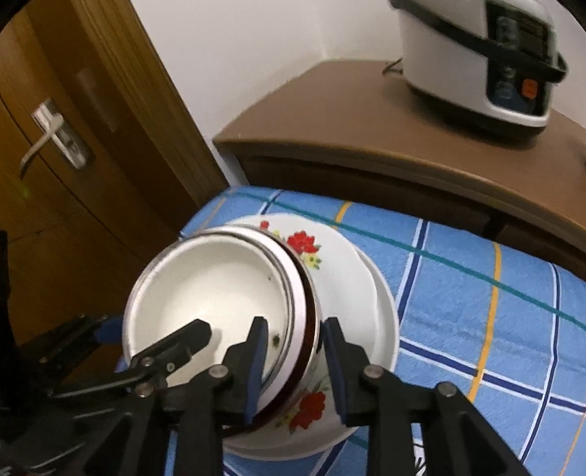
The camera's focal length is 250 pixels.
[INFO] depth to pixel (343, 67): 425 mm
[INFO] depth to pixel (313, 265): 182 mm
[INFO] depth reading for pixel (151, 114): 227 mm
[INFO] farther from viewpoint pixel (287, 49) vs pixel (192, 313): pixel (287, 49)
[INFO] pixel (437, 363) range from camera: 137 mm
[INFO] camera range to pixel (107, 124): 256 mm
